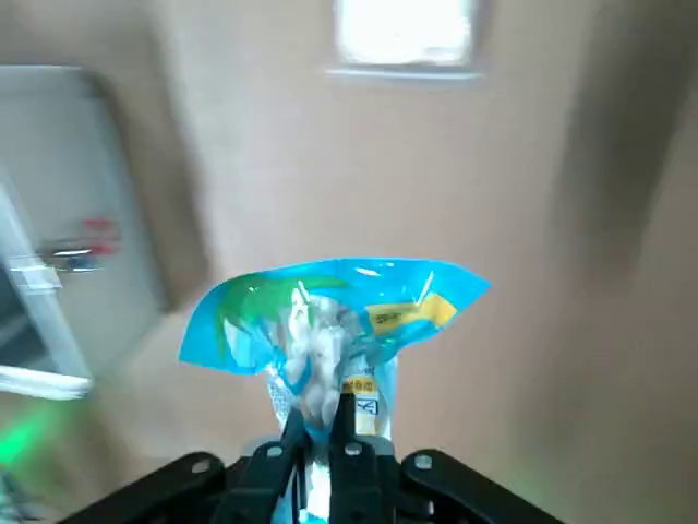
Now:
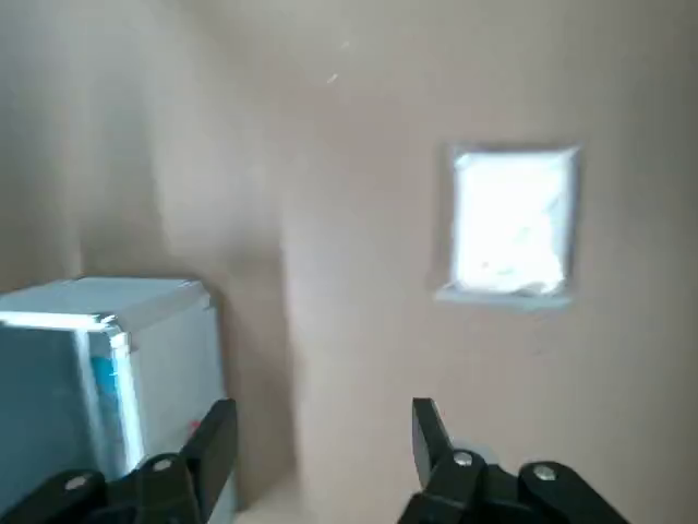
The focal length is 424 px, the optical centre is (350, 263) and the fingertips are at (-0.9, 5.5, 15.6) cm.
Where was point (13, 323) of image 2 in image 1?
out of view
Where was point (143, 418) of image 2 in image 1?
[20, 210]
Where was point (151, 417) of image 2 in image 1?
[30, 210]
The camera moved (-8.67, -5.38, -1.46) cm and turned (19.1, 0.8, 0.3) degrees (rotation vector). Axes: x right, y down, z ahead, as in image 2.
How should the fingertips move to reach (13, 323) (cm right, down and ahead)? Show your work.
Match in image 1: out of view, so can't triangulate
Depth ≈ 29.0 cm
Right of the camera ≈ -23.3 cm
Down from the camera ≈ 4.1 cm
Offset = (right, down, depth) − fingertips = (-23.3, 4.1, 29.0) − (-0.9, 5.5, 15.6) = (-22.4, -1.4, 13.4) cm
Between the fingers? no
